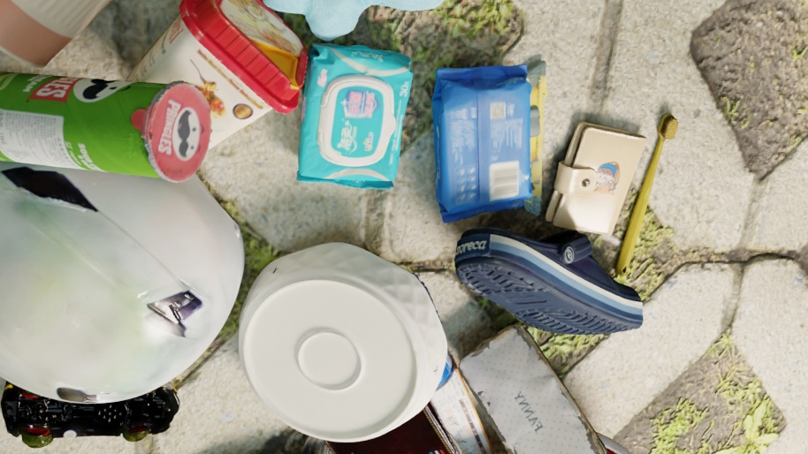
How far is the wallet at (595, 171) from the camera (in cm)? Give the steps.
Edges: (611, 127), (573, 229)
Real size ≈ 11.4 cm
Size in pixels = √((611 - 573)² + (229 - 127)²) = 109 px
Focal length ≈ 810 px
Depth = focal length × real size / size in pixels = 810 × 11.4 / 109 = 84.7 cm
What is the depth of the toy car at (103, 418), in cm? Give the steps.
Edges: (0, 409), (176, 412)
Real size ≈ 16.6 cm
Size in pixels = √((176 - 0)² + (412 - 409)²) = 176 px
Depth = focal length × real size / size in pixels = 810 × 16.6 / 176 = 76.4 cm
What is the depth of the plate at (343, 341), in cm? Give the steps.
Edges: (238, 341), (447, 341)
Real size ≈ 19.8 cm
Size in pixels = 447 - 238 = 209 px
Depth = focal length × real size / size in pixels = 810 × 19.8 / 209 = 76.7 cm
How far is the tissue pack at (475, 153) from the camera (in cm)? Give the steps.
Edges: (481, 66), (487, 211)
Real size ≈ 13.9 cm
Size in pixels = √((487 - 481)² + (211 - 66)²) = 145 px
Depth = focal length × real size / size in pixels = 810 × 13.9 / 145 = 77.6 cm
